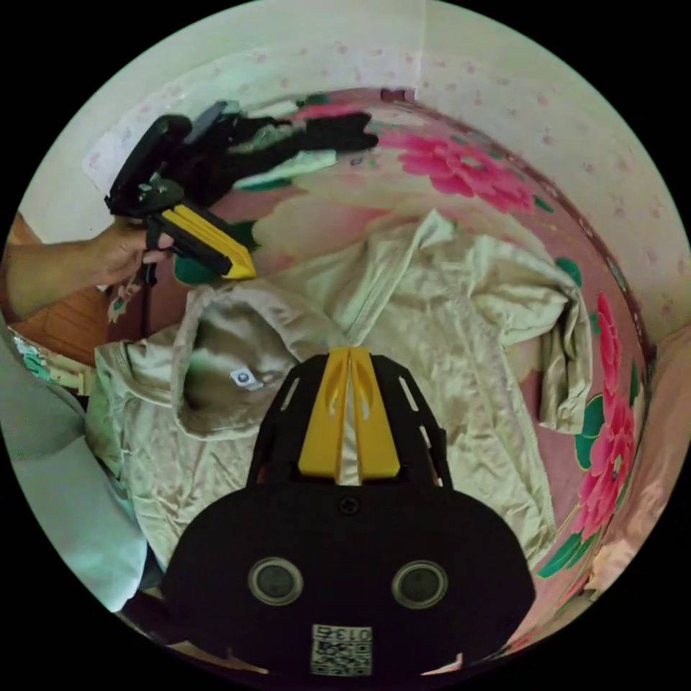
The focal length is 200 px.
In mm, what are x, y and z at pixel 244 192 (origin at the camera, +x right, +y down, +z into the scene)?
(-233, -365, 339)

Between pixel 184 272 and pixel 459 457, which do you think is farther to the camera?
pixel 184 272

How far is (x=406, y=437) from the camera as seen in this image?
0.224 ft

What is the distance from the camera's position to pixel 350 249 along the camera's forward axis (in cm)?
27.8

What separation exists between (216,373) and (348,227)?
0.301 meters

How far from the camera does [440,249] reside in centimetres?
27.7

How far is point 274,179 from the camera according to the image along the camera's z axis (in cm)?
35.0

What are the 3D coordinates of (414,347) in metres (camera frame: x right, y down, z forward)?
(0.083, -0.008, 0.241)

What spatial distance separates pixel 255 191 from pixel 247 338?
0.365 m

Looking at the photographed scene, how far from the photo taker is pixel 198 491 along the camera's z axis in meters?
0.188

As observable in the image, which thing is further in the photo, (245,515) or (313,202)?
(313,202)

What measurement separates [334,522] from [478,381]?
0.817 feet

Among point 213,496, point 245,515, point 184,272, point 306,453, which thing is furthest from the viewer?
point 184,272

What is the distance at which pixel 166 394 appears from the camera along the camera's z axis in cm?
21.5

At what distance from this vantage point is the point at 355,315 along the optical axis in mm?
232

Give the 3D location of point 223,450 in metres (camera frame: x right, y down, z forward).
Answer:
(-0.154, 0.121, 0.207)

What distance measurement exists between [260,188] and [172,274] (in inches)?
10.52

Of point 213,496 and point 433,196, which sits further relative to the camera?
point 433,196

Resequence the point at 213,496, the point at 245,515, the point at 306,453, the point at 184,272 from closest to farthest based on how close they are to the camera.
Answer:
the point at 245,515
the point at 306,453
the point at 213,496
the point at 184,272

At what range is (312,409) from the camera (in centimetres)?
7.9

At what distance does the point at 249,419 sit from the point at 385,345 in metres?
0.187

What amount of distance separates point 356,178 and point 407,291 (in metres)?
0.320

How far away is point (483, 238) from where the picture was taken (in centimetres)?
26.6
